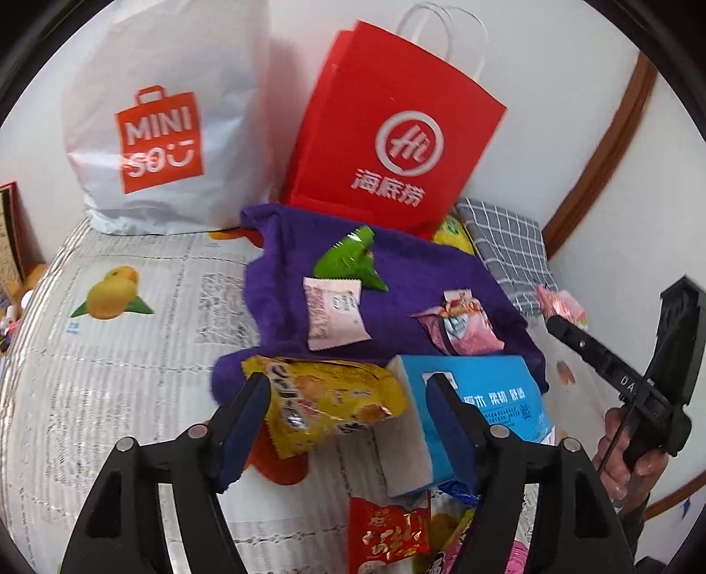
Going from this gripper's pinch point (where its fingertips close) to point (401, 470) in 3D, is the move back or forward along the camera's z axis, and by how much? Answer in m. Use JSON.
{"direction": "forward", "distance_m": 0.019}

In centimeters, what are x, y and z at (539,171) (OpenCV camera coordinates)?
(44.1, -31.3, 45.1)

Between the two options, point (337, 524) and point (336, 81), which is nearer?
point (337, 524)

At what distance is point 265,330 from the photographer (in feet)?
0.579

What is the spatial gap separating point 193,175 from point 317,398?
8.96 inches

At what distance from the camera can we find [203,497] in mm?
42

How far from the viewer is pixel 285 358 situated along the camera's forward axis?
142 millimetres

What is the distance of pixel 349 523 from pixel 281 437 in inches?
2.72

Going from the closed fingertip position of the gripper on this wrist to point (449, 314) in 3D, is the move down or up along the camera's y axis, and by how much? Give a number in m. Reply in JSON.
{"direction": "up", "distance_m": 0.028}

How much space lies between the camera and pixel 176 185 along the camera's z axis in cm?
20.3

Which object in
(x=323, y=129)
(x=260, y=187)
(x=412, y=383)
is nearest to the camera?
(x=412, y=383)

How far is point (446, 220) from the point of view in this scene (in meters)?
0.425

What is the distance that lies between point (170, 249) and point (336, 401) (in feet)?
0.772

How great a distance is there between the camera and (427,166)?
11.72 inches

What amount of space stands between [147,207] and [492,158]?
1.832 feet

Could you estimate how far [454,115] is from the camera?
245 millimetres

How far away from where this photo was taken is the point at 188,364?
0.170 metres

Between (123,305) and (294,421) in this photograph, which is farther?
(123,305)

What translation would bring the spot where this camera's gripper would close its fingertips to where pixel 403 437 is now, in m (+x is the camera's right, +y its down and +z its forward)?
(0.035, 0.047, 0.024)

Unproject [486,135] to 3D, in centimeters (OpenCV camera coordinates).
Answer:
(18.2, -22.6, 27.3)

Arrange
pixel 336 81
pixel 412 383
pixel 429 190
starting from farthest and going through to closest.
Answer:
pixel 429 190 → pixel 336 81 → pixel 412 383

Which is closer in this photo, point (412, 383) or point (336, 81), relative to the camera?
point (412, 383)

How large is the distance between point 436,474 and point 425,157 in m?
0.324

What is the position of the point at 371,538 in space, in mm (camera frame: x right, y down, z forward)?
(14, 135, 115)

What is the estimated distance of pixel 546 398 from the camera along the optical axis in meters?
0.289

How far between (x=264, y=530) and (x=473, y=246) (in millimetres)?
471

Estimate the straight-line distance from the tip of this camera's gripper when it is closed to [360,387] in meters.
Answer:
0.010
